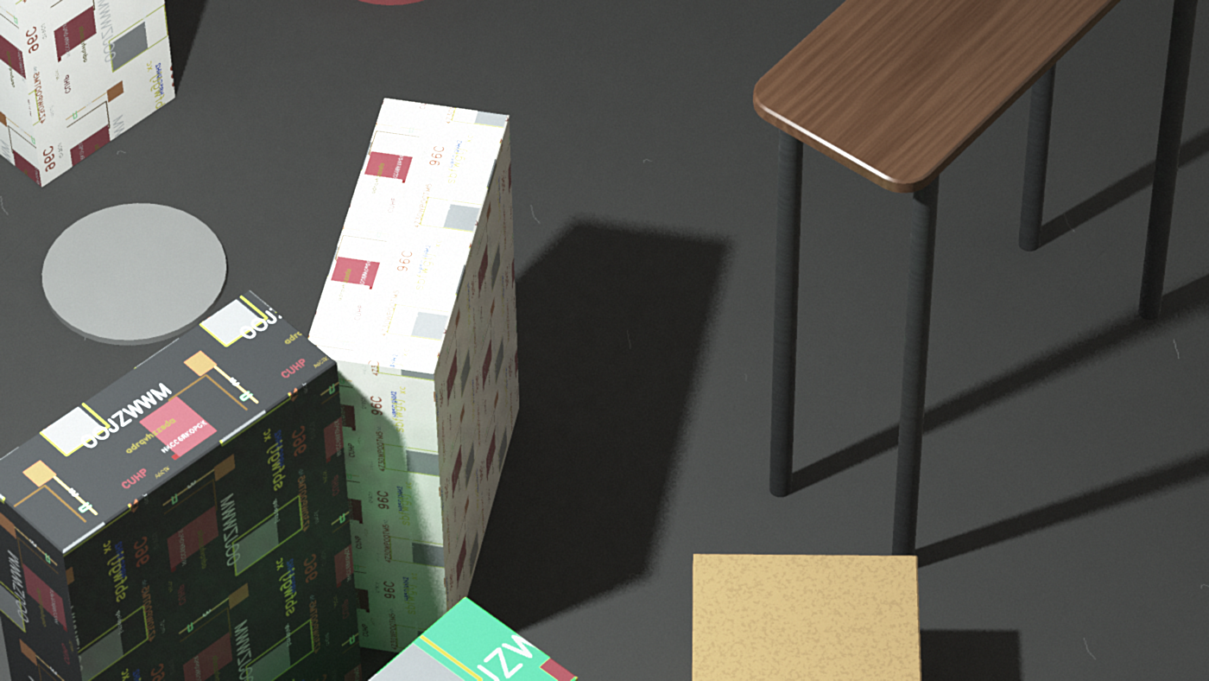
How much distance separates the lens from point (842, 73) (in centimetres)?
202.6

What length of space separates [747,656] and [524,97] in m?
0.44

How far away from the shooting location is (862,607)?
6.883ft

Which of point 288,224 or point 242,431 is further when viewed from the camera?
point 288,224

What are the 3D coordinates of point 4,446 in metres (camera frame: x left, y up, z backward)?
(0.289, -0.051, -2.261)

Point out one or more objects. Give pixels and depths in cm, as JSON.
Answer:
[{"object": "box", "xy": [423, 359], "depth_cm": 202.4}]

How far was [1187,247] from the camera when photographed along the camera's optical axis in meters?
2.34

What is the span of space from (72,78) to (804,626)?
50.4 centimetres

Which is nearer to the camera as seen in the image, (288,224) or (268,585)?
(268,585)

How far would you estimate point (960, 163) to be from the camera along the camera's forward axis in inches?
93.66

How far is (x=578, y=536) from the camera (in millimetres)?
2222

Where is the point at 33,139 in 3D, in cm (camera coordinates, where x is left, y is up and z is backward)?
(28.6, 10.0, -234.8)

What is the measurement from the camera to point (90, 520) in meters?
1.94

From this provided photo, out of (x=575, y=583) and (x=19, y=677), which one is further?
(x=575, y=583)

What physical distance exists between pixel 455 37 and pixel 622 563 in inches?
14.15

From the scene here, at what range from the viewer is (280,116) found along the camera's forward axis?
2405 mm

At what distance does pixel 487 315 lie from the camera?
2141 millimetres

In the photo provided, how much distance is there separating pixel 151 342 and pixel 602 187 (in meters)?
0.24
